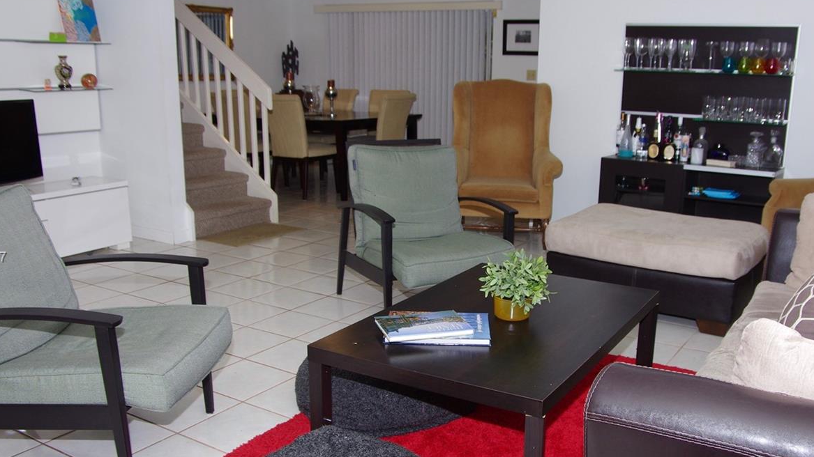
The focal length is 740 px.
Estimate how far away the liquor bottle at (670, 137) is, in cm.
514.7
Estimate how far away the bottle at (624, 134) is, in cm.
555.3
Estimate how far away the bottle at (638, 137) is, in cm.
544.9
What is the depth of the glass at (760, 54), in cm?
486.0
